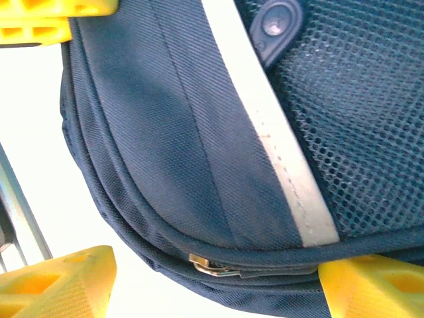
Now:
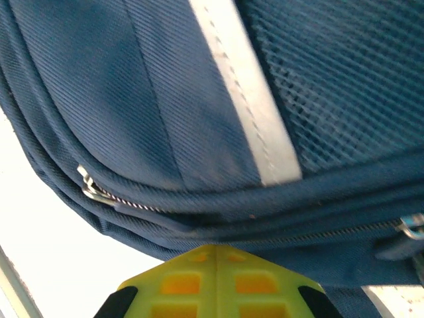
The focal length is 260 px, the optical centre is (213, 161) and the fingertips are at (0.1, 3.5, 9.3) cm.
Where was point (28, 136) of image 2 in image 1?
[99, 189]
